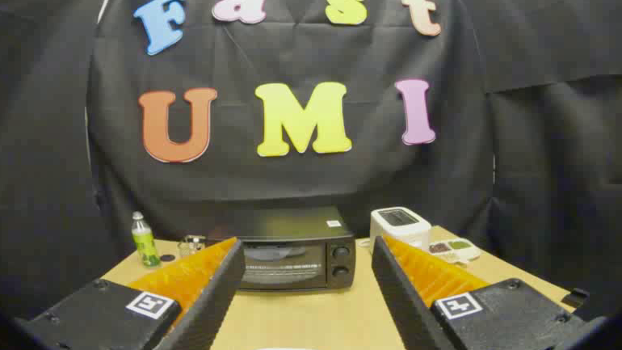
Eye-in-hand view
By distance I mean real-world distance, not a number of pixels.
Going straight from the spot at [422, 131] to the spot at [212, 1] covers 114.4 cm.
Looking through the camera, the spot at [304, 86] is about 97.8 cm away.
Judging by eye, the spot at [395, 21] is 99.0 cm from the camera.
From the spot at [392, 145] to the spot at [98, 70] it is 131.6 cm.
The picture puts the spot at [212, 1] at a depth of 87.9 cm.
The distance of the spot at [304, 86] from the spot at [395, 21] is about 59.4 cm.
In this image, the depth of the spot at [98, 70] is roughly 77.9 cm.
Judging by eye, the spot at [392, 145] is 99.3 cm from the camera.
